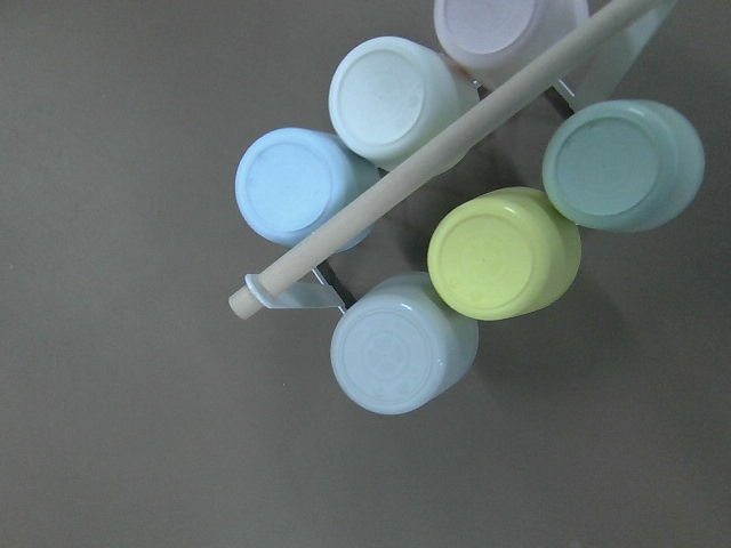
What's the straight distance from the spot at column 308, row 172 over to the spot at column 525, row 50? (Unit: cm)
About 11.9 cm
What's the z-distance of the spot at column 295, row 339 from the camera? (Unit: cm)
About 42.1 cm
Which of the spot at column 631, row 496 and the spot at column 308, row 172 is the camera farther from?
The spot at column 631, row 496
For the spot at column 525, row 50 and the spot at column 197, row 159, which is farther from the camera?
The spot at column 197, row 159
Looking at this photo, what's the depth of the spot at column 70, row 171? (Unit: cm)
About 46.4 cm
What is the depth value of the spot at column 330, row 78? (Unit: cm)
About 42.7 cm
